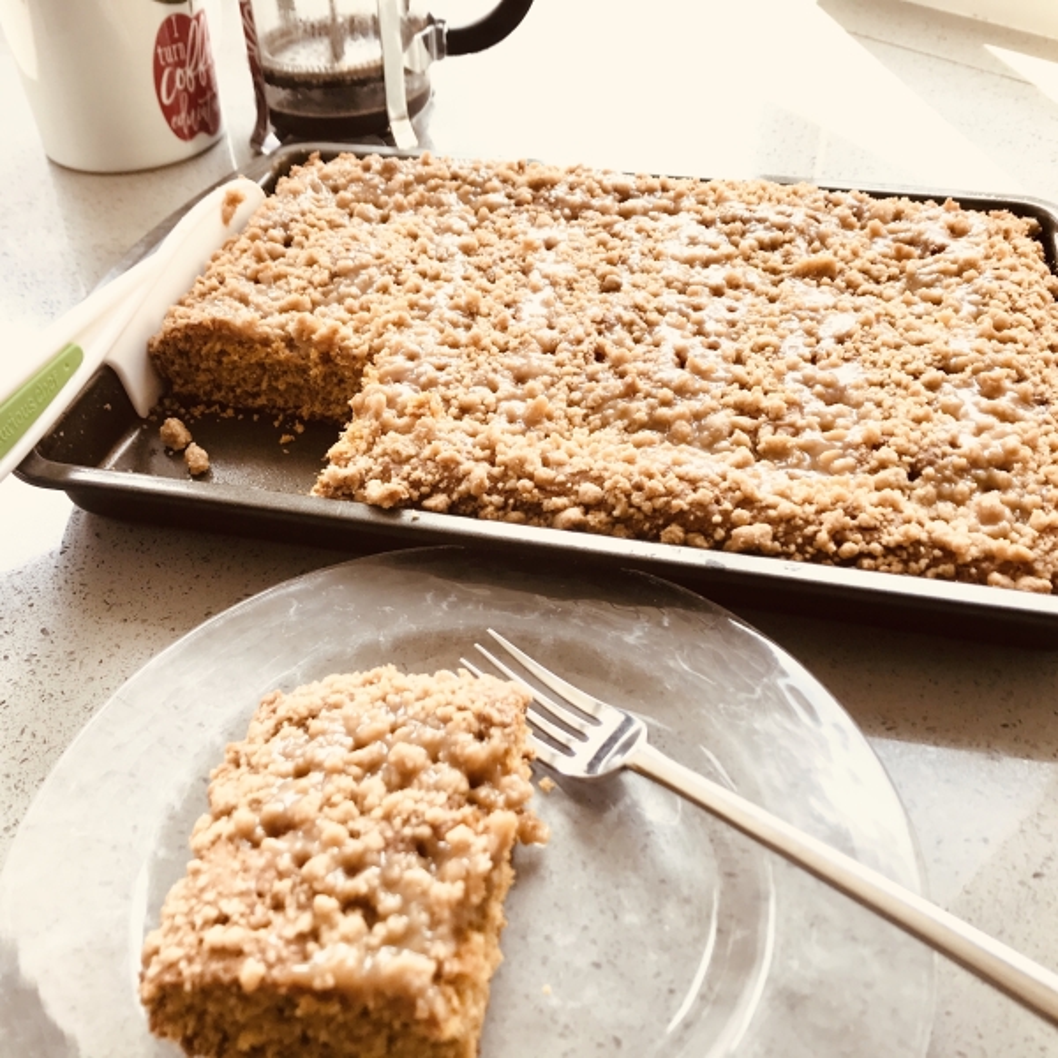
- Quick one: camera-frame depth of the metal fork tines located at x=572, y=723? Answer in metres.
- 0.379 m.
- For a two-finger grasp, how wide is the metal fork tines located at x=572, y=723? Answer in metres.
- 0.021 m.
